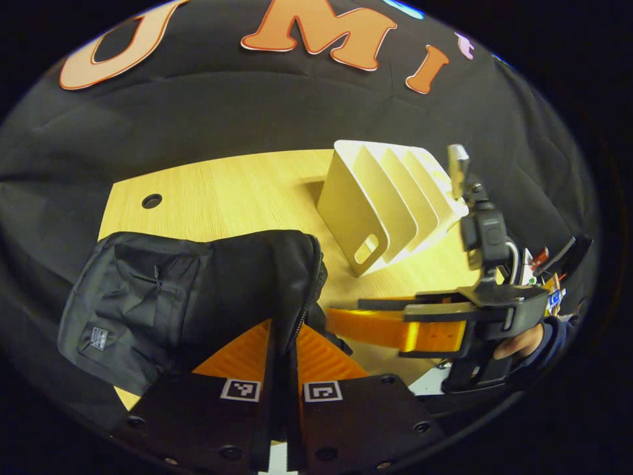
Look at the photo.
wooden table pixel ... (243, 191)
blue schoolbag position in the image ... not in the image
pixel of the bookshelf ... (388, 204)
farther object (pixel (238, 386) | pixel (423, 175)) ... pixel (423, 175)
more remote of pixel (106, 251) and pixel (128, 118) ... pixel (128, 118)
